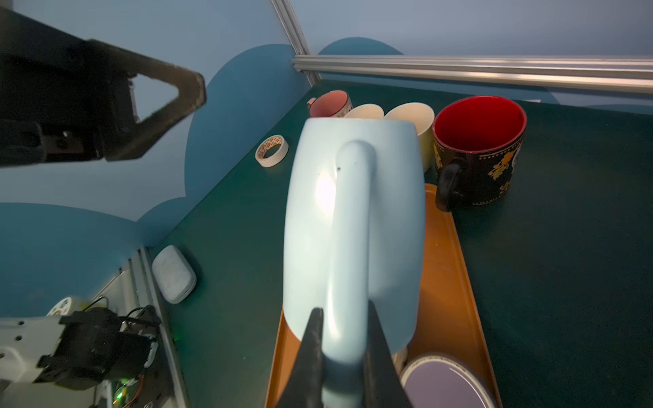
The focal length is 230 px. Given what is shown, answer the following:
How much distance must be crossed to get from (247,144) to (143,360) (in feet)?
1.75

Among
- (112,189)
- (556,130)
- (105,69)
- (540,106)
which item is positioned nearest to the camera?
(105,69)

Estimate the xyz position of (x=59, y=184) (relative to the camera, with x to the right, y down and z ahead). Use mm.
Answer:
(-585, -1, 498)

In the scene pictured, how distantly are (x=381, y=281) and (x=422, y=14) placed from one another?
1.733ft

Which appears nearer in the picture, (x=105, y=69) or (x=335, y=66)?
(x=105, y=69)

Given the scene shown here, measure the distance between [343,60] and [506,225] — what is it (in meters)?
0.52

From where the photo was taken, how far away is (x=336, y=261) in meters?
0.08

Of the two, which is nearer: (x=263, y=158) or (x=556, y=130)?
(x=556, y=130)

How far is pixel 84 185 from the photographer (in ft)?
1.73

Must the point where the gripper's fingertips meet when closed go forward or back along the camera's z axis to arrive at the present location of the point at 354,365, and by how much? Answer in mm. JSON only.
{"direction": "back", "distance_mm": 31}

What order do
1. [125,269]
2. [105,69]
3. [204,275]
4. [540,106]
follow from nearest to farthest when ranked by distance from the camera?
[105,69], [540,106], [204,275], [125,269]

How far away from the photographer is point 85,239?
0.56 metres

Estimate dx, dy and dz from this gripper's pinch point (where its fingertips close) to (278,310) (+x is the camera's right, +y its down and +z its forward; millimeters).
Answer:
(-81, 141, 283)

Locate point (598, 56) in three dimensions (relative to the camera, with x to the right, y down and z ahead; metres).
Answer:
(0.367, -0.163, 0.311)

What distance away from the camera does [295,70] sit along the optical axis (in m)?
0.77

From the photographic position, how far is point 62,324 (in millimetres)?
326

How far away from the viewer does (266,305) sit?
1.284ft

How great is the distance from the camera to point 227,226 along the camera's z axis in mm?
549

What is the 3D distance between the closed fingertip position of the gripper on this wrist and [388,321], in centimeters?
2.7

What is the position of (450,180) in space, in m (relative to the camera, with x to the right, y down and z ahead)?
(0.150, -0.006, 0.282)

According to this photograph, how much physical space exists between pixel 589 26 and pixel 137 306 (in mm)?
931

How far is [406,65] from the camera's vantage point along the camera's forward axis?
0.49 meters

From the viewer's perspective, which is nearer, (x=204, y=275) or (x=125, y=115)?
(x=125, y=115)

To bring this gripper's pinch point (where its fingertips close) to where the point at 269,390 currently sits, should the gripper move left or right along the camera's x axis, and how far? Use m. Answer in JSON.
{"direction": "left", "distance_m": 0.078}

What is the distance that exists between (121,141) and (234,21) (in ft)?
2.06

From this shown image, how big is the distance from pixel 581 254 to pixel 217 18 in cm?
81.7

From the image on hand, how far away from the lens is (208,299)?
44.6 centimetres
